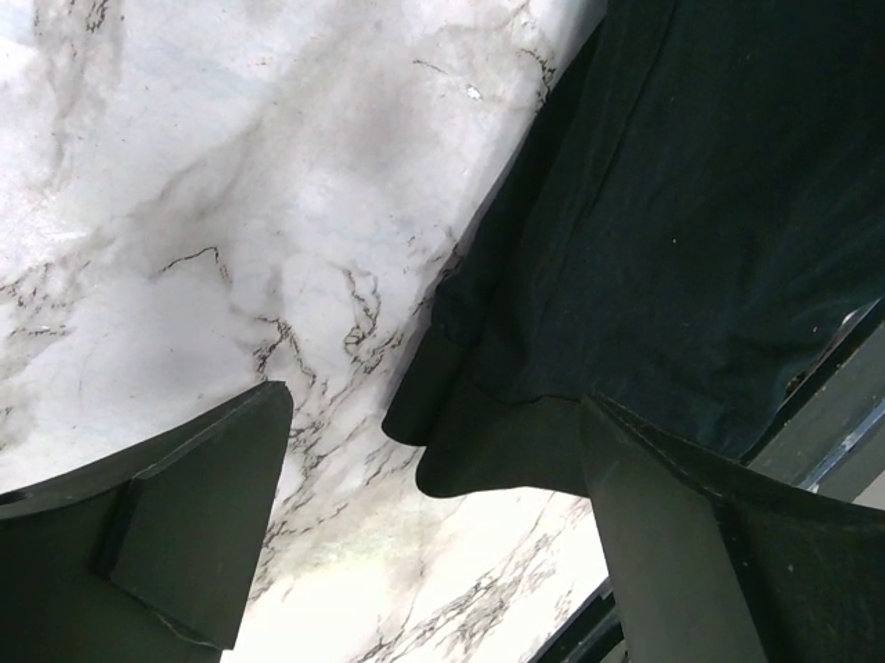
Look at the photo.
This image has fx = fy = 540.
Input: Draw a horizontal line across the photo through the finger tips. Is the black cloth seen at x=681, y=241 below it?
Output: No.
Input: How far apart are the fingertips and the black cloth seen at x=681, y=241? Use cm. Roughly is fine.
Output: About 11 cm straight-line.
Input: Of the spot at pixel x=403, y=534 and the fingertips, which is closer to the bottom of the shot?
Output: The spot at pixel x=403, y=534 is closer to the bottom edge than the fingertips.
